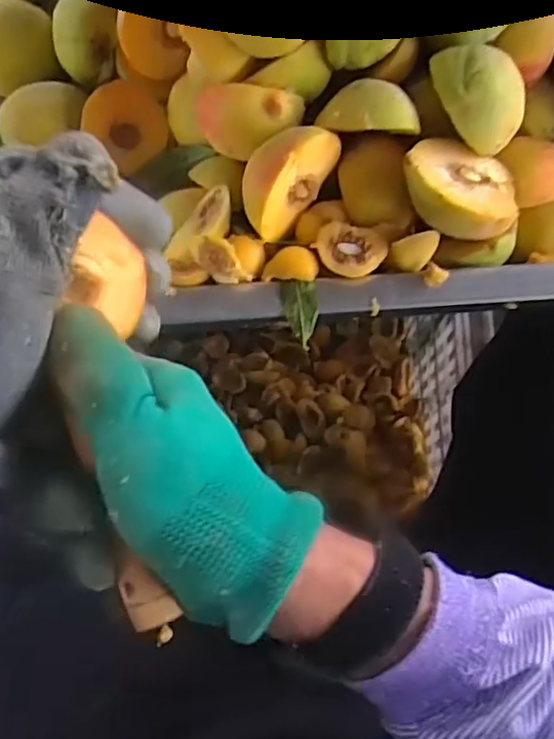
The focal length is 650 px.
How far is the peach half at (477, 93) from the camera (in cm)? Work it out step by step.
Opposite edges: (481, 44), (481, 155)
Real size ≈ 6.1 cm
Apparent size = 155 - 44 = 111 px
Distance = focal length × real size / apparent size = 650 × 6.1 / 111 = 35.7 cm
